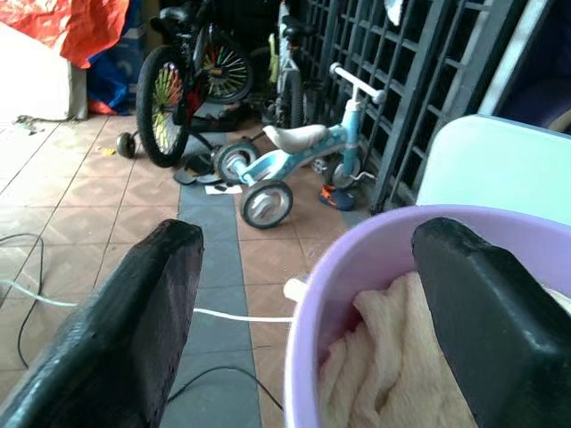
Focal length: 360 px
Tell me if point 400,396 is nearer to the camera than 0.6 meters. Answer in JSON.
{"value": true}

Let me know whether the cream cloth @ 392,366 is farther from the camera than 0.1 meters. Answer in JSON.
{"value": true}

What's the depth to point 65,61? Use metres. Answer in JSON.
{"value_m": 1.616}

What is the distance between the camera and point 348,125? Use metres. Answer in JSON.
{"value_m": 1.310}

